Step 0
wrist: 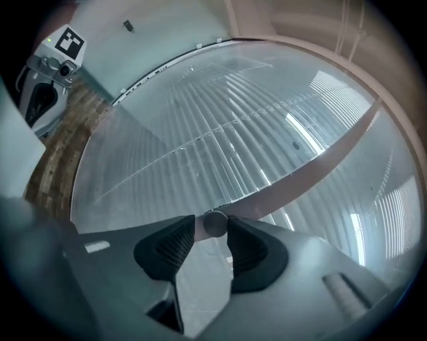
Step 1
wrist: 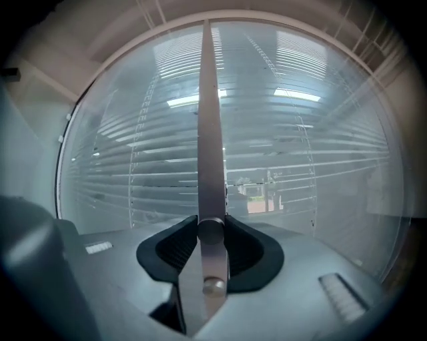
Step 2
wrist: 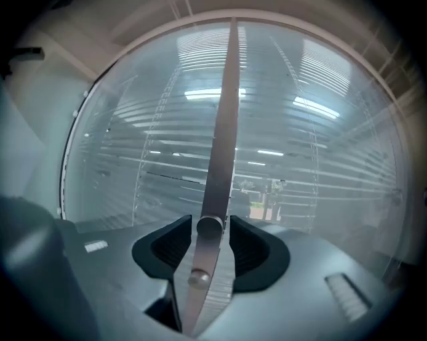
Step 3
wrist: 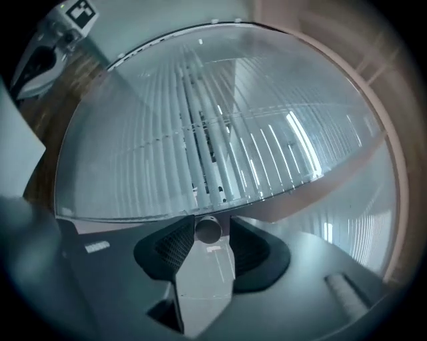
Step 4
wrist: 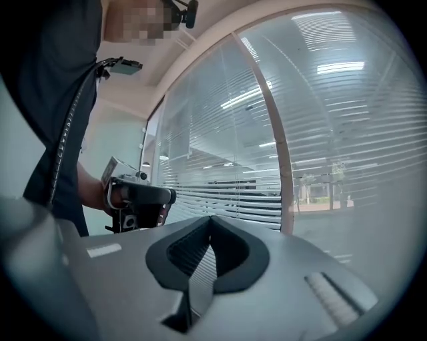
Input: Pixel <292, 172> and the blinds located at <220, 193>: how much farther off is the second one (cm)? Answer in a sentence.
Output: That's about 17.1 cm.
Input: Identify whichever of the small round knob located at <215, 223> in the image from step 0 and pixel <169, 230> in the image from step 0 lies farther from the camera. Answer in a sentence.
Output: That's the small round knob located at <215, 223> in the image from step 0.
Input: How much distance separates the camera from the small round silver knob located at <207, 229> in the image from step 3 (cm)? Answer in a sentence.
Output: It's about 9.8 cm away.
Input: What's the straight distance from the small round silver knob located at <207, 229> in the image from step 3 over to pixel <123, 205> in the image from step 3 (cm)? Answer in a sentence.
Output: That's roughly 21.0 cm.
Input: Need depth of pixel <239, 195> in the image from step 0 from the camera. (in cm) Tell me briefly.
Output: 15.6 cm, roughly.
